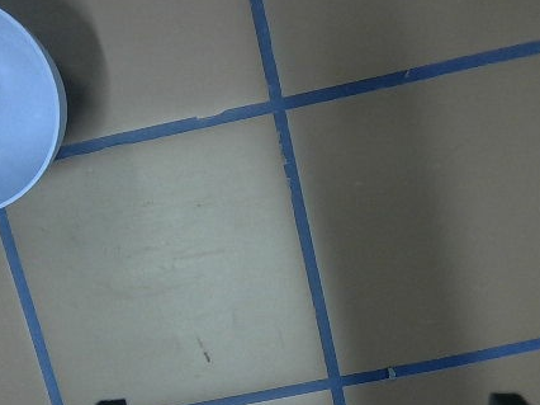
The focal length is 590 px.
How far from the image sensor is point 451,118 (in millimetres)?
458

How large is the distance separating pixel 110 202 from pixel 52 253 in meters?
0.066

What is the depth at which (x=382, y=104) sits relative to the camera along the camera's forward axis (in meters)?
0.456

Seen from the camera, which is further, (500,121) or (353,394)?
(353,394)

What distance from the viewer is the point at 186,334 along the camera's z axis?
19.50 inches

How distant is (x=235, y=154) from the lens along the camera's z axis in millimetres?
465

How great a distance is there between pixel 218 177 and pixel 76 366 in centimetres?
20.6

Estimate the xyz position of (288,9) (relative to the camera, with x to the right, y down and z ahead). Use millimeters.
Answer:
(14, -146, 443)

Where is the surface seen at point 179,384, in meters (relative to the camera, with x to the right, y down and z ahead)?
(-0.078, 0.156, 0.504)

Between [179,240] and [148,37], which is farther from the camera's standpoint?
[179,240]

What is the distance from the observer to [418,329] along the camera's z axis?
49.2 cm

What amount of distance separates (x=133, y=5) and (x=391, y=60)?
20.0 centimetres

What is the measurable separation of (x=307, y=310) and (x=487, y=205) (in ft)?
0.550

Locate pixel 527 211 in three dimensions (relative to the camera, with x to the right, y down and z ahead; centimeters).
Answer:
(20.5, 0.7, 47.2)

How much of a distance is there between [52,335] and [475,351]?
357mm

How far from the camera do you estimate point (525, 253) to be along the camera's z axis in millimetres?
478

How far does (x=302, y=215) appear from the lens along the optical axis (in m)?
0.474

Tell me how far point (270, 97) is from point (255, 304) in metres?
0.170

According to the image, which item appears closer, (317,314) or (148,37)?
(148,37)

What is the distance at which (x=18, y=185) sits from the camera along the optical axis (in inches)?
16.48

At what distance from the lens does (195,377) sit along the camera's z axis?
502mm
